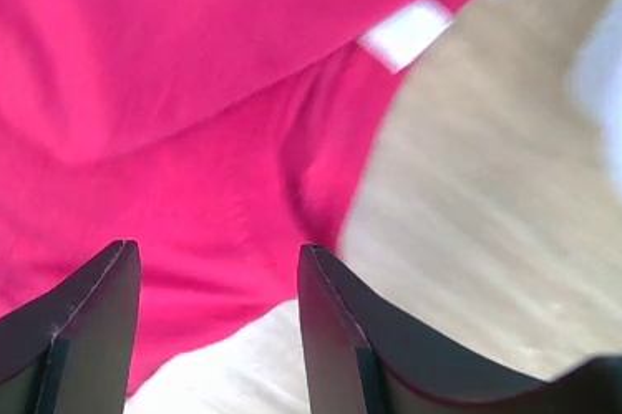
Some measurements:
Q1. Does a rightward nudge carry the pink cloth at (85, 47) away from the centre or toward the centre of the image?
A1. Toward the centre.

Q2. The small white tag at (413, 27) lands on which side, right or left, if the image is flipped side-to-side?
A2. Left.

